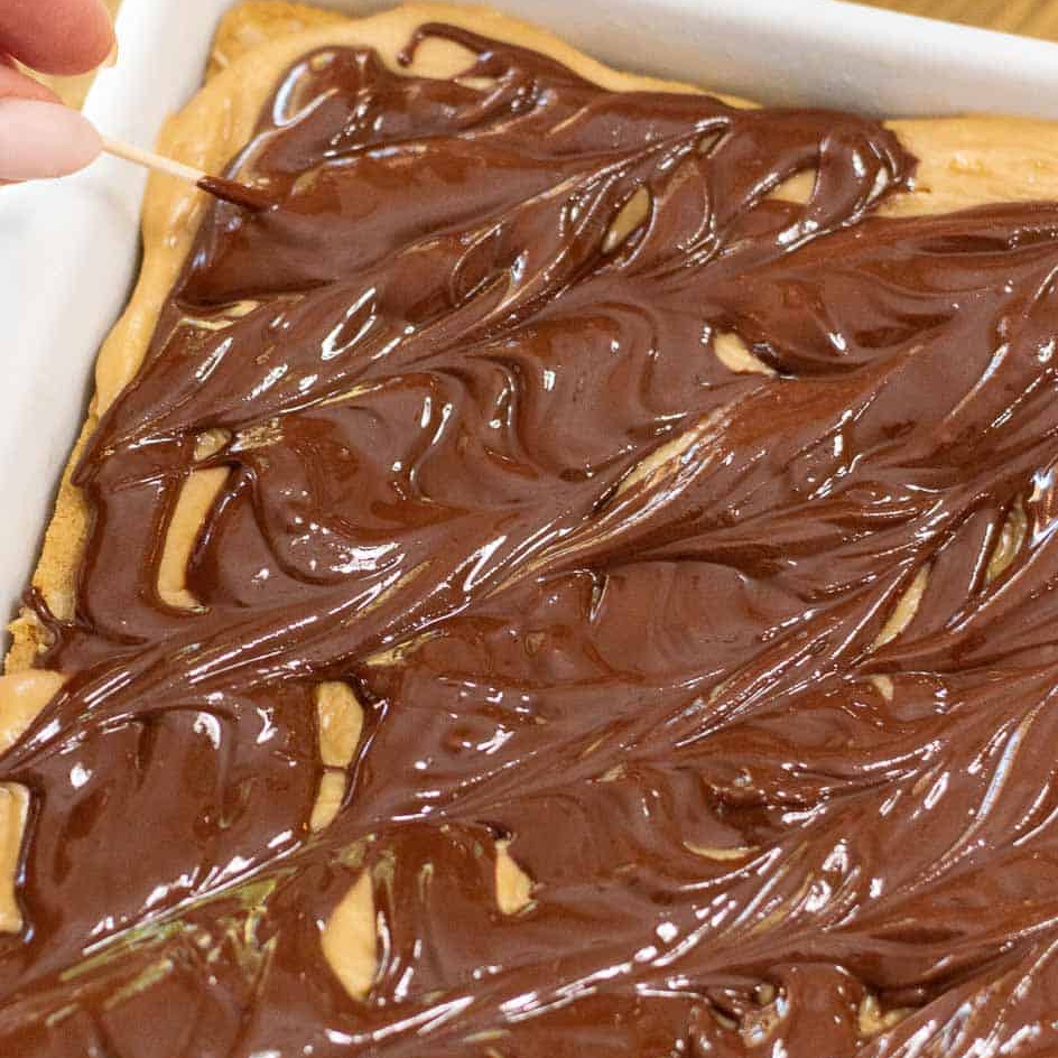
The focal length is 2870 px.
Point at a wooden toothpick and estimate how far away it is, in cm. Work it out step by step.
Pixel: (188, 174)
Edges: (102, 141), (271, 204)
Size in pixels = √((271 - 102)² + (204 - 141)²) = 180 px
Physical size ≈ 2.6 cm
Distance from the camera = focal length · physical size / size in pixels = 2870 · 2.6 / 180 = 41.5 cm
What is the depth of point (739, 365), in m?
0.409
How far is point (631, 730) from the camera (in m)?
0.384
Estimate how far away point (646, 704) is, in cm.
38.6
